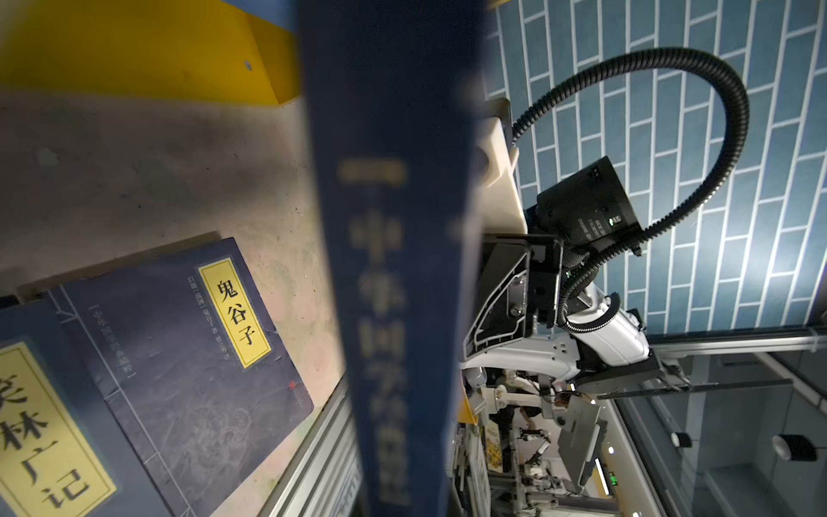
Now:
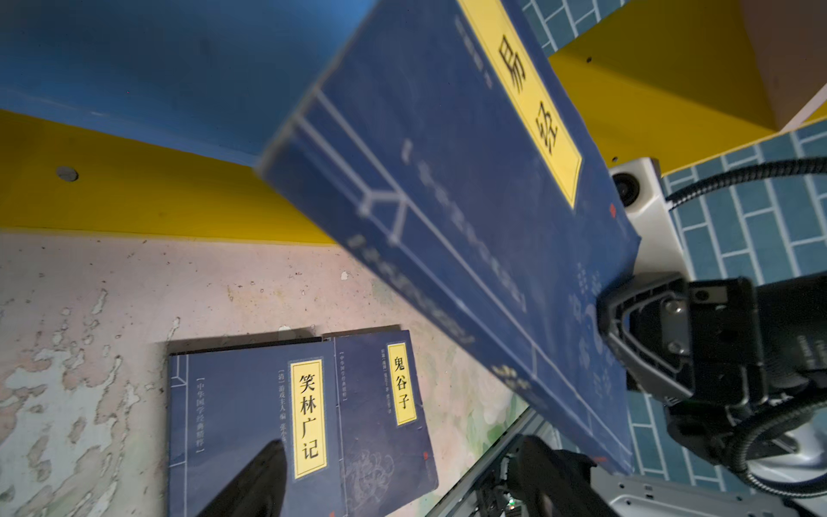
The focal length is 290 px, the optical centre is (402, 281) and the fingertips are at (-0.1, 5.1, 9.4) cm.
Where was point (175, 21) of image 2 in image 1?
out of view
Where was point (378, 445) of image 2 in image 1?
[220, 405]
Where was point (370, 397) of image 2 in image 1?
[186, 352]
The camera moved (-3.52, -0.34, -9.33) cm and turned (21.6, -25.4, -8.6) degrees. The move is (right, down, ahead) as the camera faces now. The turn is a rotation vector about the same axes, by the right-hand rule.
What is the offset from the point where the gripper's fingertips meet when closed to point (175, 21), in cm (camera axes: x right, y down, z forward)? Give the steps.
Same point in image 1: out of view, so can't triangulate
Estimated depth ≈ 13.7 cm
Right of the camera ≈ -10.6 cm
Down from the camera ≈ -11.5 cm
Offset = (right, down, depth) - fingertips = (-10.6, -11.5, 13.7) - (-0.1, 5.1, 9.4) = (-10.5, -16.6, 4.3) cm
Is that point where the fingertips would close? no
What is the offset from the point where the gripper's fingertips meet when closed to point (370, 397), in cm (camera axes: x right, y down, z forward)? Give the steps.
Same point in image 1: (186, 352)
Lens distortion: small
With the camera's turn undone = (186, 352) rotated by (-21.6, 25.4, 8.6) degrees = (314, 432)
Shift in x = 314 - 370 = -56 px
Pixels from centre = 314 - 402 = -88 px
Depth = (focal length × move right - pixels from centre × move ahead) / shift = (290 × (-3.52) - (-88) × (-9.33)) / (-56) = (-1020.8 - 821.04) / (-56) = -1841.84 / (-56) = 32.9 cm
Right of the camera ≈ -3.6 cm
Down from the camera ≈ 12.1 cm
Offset = (right, down, depth) - fingertips = (-3.6, 12.1, 32.9) - (-0.1, 5.1, 9.4) = (-3.5, 7.0, 23.5) cm
Is that point where the fingertips would close? no
